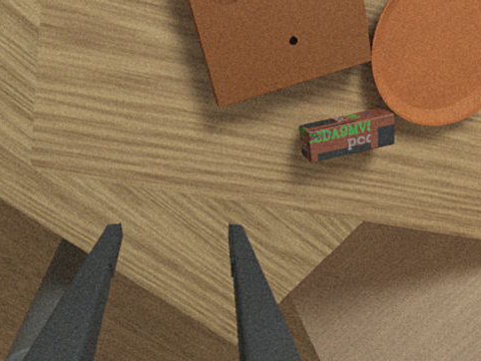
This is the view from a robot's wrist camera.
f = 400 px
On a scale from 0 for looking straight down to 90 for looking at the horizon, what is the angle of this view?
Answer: 24°
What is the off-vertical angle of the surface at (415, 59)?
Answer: 90°
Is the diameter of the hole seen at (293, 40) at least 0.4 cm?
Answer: yes
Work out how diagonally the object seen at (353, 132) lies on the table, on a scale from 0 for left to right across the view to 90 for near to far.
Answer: 9°
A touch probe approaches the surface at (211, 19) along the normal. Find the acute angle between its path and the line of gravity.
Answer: 0°
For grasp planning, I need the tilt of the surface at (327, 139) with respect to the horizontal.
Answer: 0°
